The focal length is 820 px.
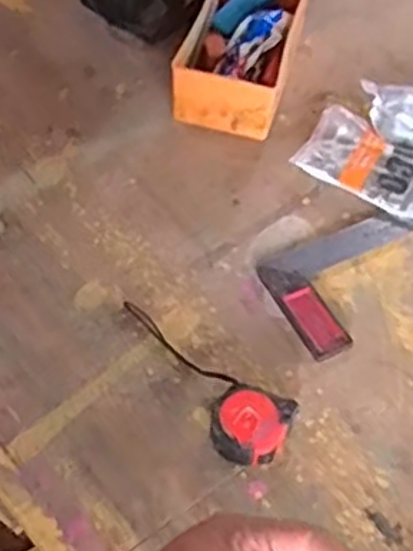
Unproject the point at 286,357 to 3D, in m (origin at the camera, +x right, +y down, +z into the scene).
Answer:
(0.078, 0.080, 0.799)

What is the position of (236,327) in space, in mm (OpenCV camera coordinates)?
(30, 52, 820)

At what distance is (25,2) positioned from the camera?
3.627 ft

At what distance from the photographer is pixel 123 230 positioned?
892 millimetres

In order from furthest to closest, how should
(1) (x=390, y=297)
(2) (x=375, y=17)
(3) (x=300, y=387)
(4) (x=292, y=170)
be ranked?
(2) (x=375, y=17), (4) (x=292, y=170), (1) (x=390, y=297), (3) (x=300, y=387)

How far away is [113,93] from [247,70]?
6.64 inches

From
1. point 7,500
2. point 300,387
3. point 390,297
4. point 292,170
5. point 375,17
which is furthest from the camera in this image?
point 375,17

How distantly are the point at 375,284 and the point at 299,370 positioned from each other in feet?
0.462

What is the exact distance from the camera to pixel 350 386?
0.784 metres

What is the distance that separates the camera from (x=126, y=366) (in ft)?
2.581

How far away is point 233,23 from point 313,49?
0.112 metres

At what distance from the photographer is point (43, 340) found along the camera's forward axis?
79.9 cm

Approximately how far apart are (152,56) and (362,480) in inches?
23.94

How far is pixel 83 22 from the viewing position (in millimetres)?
1089

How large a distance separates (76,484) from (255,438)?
0.161 meters

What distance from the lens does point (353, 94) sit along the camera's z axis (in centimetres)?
101.6

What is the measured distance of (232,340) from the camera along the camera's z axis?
810mm

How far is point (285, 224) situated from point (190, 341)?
186 millimetres

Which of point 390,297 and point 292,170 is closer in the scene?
point 390,297

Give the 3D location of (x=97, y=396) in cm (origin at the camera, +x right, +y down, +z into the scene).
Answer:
(-10.1, 11.2, 76.6)

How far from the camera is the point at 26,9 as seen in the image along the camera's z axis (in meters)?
1.103

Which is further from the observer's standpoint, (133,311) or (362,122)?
(362,122)

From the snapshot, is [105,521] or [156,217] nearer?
[105,521]
